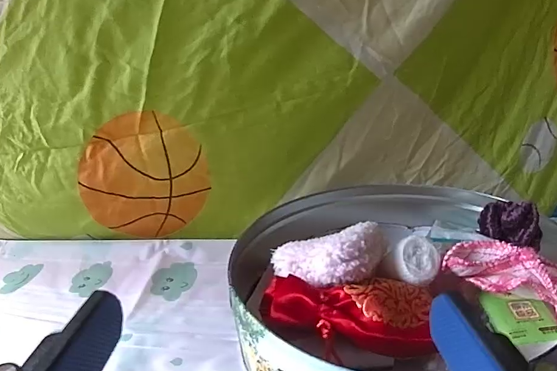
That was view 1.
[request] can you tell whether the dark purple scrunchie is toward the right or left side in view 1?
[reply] right
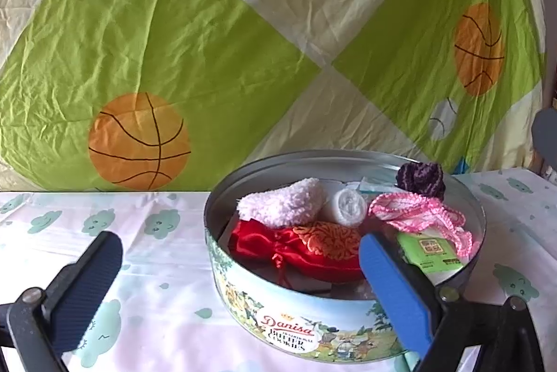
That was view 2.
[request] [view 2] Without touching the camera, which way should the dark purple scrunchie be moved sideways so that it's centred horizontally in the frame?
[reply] left
